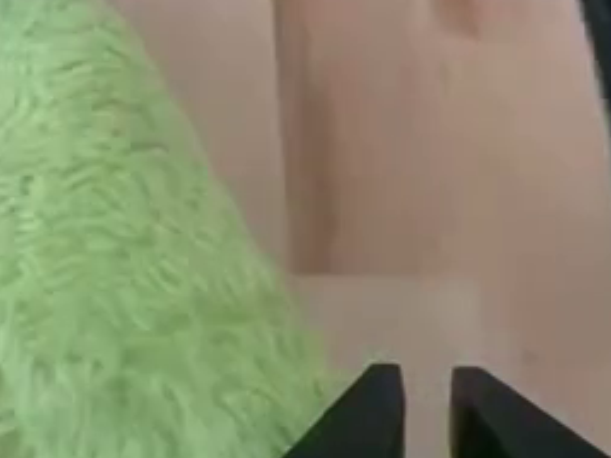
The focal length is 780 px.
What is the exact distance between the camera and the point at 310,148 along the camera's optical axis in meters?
0.177

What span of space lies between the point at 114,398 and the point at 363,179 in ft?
0.283

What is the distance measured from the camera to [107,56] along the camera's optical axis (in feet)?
0.433

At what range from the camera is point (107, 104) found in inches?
5.05

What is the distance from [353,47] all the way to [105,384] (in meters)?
0.110

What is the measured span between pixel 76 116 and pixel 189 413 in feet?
0.166

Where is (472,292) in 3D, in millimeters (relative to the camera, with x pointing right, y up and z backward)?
(39, -15, -181)

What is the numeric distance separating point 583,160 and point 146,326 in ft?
0.474

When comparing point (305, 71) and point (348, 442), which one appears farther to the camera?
point (305, 71)

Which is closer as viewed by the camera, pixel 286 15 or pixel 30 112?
pixel 30 112

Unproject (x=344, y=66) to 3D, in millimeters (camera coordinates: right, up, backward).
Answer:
(10, 38, -188)

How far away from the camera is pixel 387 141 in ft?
0.607

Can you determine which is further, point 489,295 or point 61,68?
point 489,295

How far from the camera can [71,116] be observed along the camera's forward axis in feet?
0.418

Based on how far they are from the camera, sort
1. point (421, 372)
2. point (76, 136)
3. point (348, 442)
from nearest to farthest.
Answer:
point (348, 442)
point (76, 136)
point (421, 372)

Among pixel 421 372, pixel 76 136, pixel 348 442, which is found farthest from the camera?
pixel 421 372

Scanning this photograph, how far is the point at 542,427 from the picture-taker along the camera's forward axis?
0.081 metres

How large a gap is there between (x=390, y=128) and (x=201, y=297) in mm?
84

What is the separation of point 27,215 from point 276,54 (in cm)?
7.8

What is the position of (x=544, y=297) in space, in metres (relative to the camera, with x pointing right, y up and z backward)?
(0.059, -0.017, -0.189)

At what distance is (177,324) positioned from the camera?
116 millimetres

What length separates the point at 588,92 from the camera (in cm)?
22.2

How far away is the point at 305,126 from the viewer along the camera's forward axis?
0.178 meters
